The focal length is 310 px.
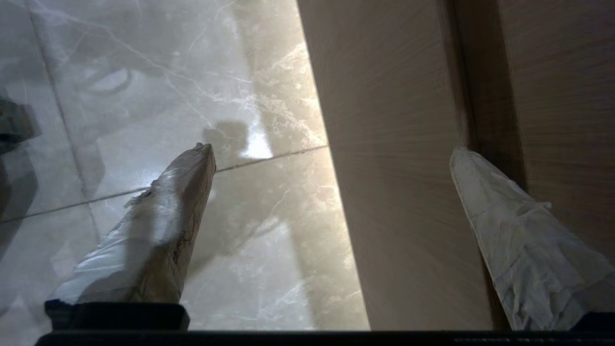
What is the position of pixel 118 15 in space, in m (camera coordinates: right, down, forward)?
(-0.321, -0.268, 0.528)

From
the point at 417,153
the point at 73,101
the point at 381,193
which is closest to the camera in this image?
the point at 417,153

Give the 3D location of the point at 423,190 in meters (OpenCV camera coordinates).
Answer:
(0.066, 0.010, 0.175)

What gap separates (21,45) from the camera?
1.664 feet

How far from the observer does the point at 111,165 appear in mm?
540

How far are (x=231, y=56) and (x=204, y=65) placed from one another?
0.051 meters

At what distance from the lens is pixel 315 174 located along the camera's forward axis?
601 millimetres

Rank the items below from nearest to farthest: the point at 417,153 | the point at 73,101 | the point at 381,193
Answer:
the point at 417,153 < the point at 381,193 < the point at 73,101

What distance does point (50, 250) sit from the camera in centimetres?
53.4

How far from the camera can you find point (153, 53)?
54.0 cm

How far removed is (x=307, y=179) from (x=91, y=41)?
440mm

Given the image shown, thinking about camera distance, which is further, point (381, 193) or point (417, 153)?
point (381, 193)

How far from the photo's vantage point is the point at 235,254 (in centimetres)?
58.5

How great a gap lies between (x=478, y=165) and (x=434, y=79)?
0.192ft

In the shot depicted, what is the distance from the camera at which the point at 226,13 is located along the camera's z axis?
557 millimetres

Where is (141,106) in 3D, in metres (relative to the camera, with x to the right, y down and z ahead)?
(-0.288, -0.115, 0.542)

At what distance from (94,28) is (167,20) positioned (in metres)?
0.117

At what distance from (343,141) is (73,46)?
515mm

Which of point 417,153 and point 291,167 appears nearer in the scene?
point 417,153

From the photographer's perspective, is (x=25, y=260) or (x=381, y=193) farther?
(x=25, y=260)

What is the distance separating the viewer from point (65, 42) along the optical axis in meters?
0.517

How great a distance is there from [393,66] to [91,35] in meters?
0.565

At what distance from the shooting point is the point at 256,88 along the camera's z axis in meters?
0.573
